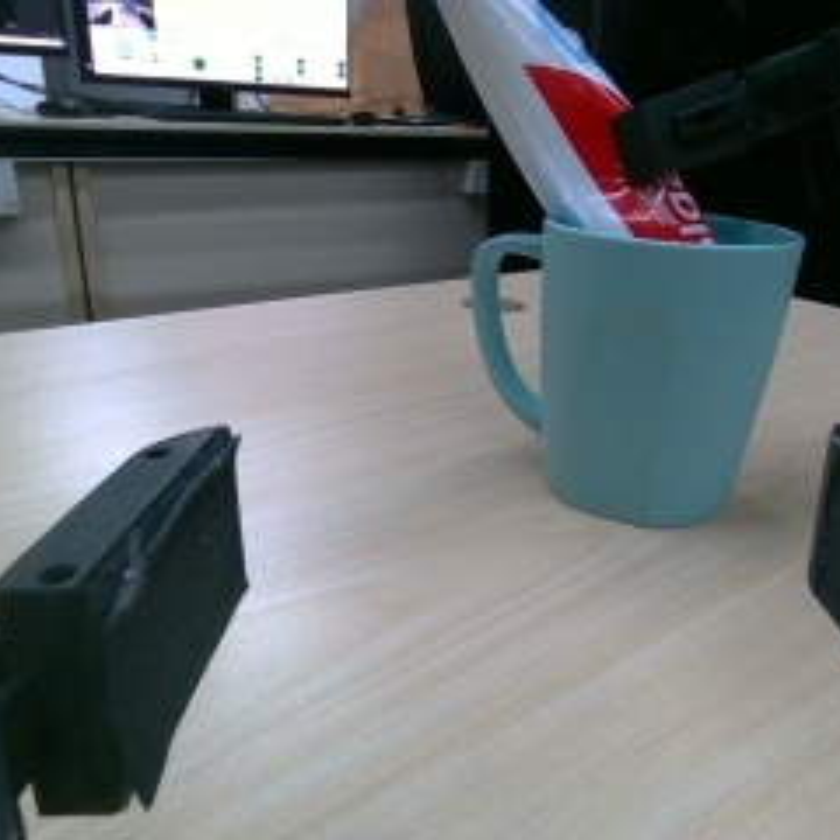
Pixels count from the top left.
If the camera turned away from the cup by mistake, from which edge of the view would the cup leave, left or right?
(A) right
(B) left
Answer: (A) right
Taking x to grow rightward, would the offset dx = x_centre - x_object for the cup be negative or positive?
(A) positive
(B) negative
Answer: (B) negative
